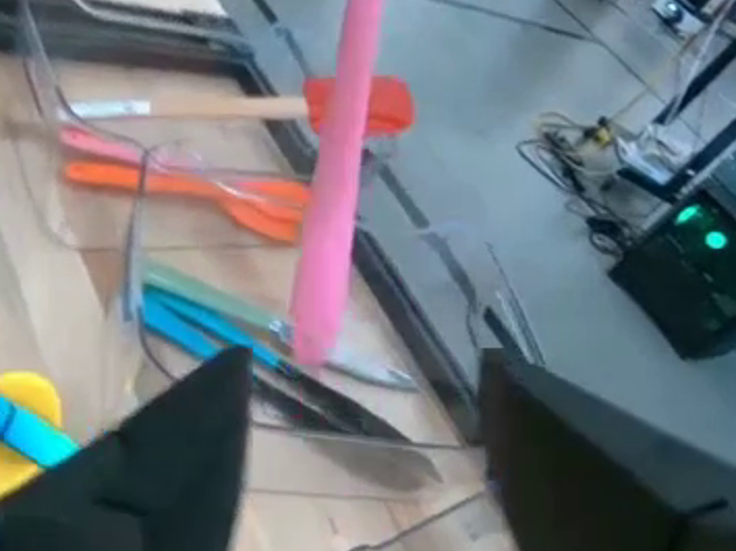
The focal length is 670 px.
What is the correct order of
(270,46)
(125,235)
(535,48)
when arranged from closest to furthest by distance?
1. (125,235)
2. (270,46)
3. (535,48)

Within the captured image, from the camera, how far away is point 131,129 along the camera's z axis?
0.499m

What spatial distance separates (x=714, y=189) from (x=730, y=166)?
193mm

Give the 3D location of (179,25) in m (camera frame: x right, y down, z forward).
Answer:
(-0.186, -0.245, 0.642)

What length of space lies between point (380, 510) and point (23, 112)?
378 mm

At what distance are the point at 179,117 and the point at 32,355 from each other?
0.734ft

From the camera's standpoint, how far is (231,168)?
56.0 centimetres

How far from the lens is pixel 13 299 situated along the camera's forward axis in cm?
37.7

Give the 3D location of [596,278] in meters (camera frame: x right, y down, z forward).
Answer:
(0.889, 0.010, 2.762)

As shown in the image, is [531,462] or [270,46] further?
[270,46]

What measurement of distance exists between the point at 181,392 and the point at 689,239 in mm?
2853

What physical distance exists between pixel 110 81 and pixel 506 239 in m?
2.170

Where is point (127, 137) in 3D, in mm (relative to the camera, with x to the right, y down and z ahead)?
(-181, -104, 491)

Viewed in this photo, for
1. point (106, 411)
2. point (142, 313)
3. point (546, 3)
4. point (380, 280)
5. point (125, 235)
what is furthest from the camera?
point (546, 3)

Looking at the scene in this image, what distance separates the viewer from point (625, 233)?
308.3 cm

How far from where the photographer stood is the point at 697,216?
2.639m

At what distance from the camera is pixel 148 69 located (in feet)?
1.950

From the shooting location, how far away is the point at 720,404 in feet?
8.514

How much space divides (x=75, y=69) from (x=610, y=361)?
2.196 m

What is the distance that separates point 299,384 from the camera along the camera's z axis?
1.474 ft

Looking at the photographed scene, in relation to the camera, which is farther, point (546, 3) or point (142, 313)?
point (546, 3)

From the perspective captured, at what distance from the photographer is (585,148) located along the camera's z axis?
3.641m

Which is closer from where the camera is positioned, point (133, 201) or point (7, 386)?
point (7, 386)
